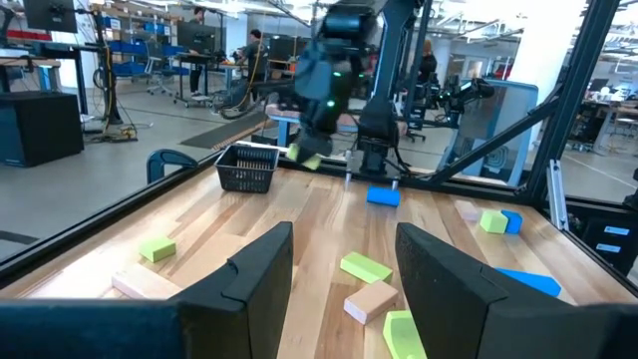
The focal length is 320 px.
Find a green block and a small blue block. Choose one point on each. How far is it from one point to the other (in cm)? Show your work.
Green block: pixel (360, 265), depth ≈ 41.9 cm
Small blue block: pixel (382, 195), depth ≈ 63.9 cm
Offset in the image plane ≈ 10.7 cm
Depth offset = 63.9 − 41.9 = 22.0 cm
Total distance = √(offset in the image plane² + depth offset²) = √(10.7² + 22.0²) = 24.5 cm
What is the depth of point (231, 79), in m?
4.263
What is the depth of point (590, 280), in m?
0.460
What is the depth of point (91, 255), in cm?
38.9
